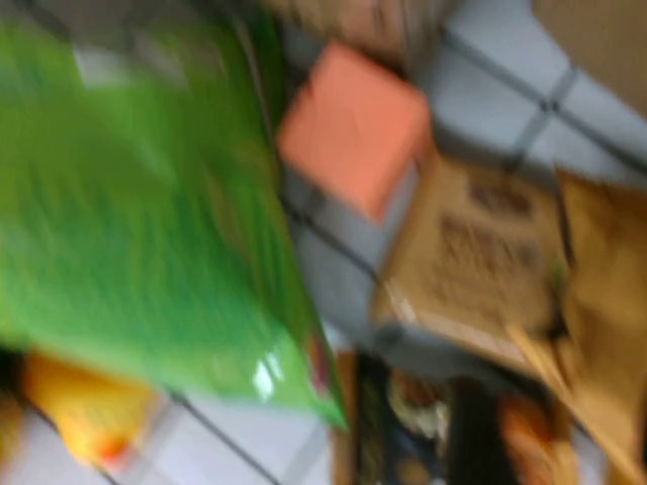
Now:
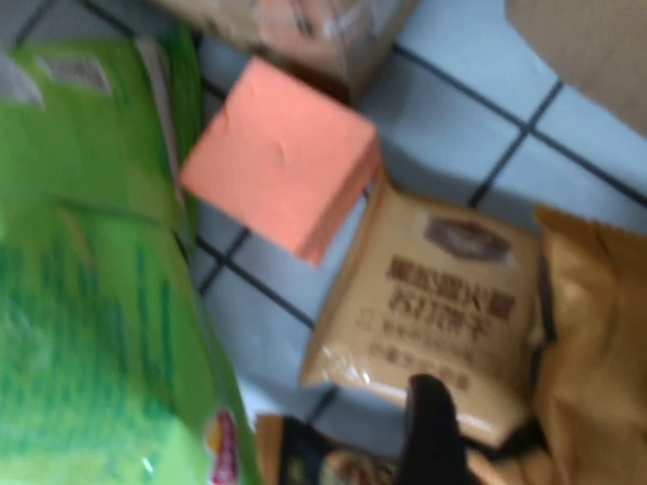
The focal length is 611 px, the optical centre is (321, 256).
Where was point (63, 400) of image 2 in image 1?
[214, 303]
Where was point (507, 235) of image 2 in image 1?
[533, 196]
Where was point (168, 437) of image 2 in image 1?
[280, 341]
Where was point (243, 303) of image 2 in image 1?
[319, 256]
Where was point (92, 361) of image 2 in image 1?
[233, 280]
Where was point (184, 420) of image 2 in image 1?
[290, 332]
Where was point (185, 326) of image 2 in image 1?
[289, 262]
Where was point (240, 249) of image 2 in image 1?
[317, 213]
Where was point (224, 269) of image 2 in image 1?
[305, 229]
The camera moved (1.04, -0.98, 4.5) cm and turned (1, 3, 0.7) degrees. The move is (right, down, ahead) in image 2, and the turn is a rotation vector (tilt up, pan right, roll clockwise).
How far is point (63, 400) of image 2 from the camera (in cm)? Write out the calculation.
Match in image 1: (214, 303)
Lens distortion: small
Corrected for the turn = (214, 303) rotated by (-1, -3, -0.7) degrees = (181, 316)
Disparity in x = 181 - 63 = 118 px
Pixels from centre = 181 - 321 = -140 px
Depth = (focal length * move right - pixels from centre * move ahead) / disparity = (611 * 1.04 - (-140) * 4.5) / 118 = (635.44 - (-630)) / 118 = 1265.44 / 118 = 10.7 cm
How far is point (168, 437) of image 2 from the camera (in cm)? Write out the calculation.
Match in image 1: (280, 341)
Lens distortion: small
Corrected for the turn = (280, 341) rotated by (-1, -3, -0.7) degrees = (249, 353)
Disparity in y = 353 - 437 = -84 px
Pixels from centre = 353 - 256 = 97 px
Depth = (focal length * move down - pixels from centre * move ahead) / disparity = (611 * (-0.98) - 97 * 4.5) / (-84) = (-598.78 - 436.5) / (-84) = -1035.28 / (-84) = 12.3 cm
